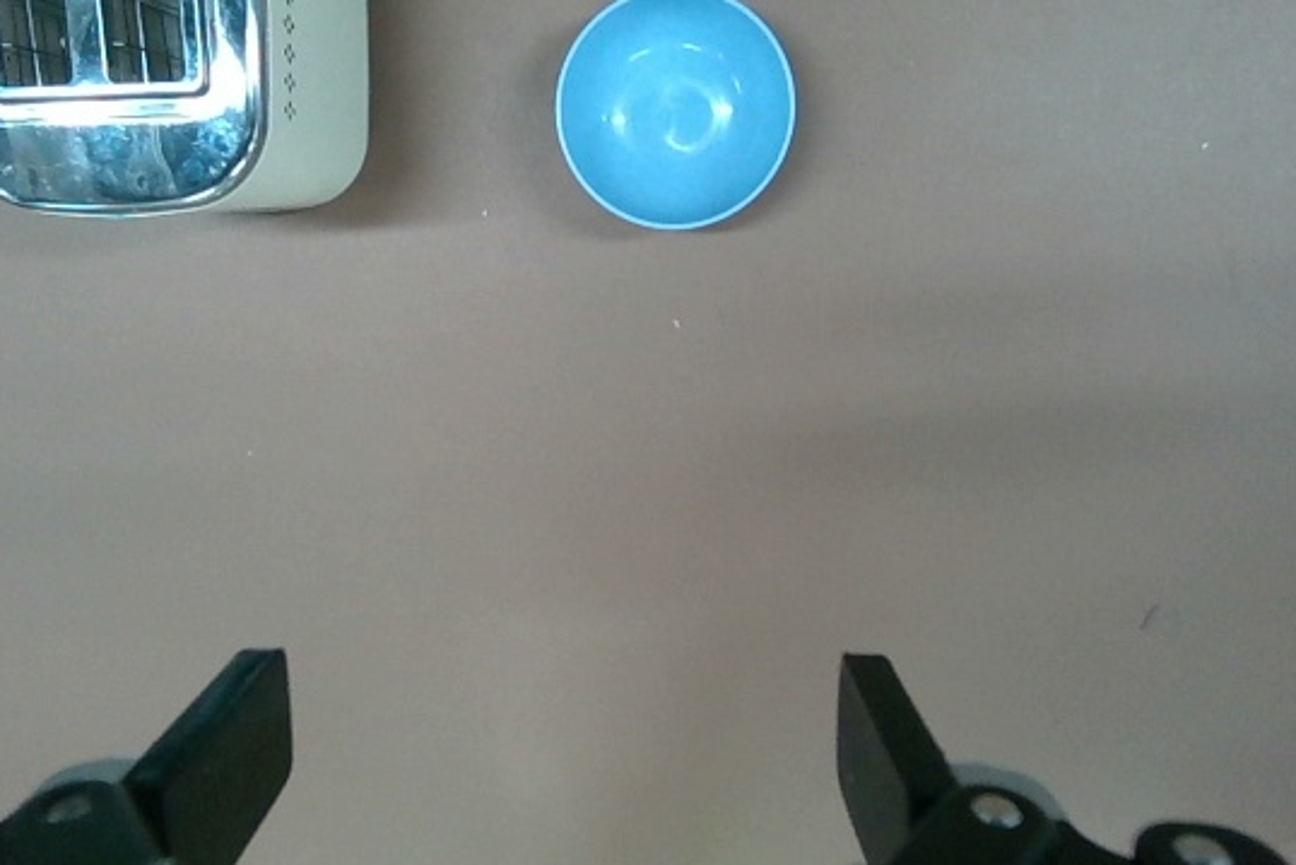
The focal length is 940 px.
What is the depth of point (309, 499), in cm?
62.5
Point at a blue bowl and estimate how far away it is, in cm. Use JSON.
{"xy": [675, 95], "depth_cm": 55.3}
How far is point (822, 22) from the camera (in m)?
0.564
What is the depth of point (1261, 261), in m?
0.577
